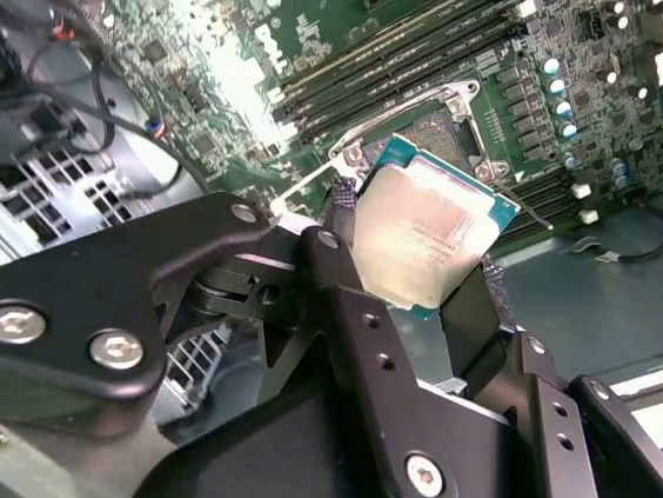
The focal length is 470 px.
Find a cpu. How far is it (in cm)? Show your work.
Position in the image: (428, 231)
Endpoints: (357, 197), (474, 265)
Span in the image = √((474 − 357)² + (265 − 197)²) = 135 px
True span ≈ 4.3 cm
Depth = focal length × true span / span in the image = 470 × 4.3 / 135 = 15.0 cm
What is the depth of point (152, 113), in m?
0.30
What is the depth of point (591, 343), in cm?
24.1
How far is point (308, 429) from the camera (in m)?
0.07
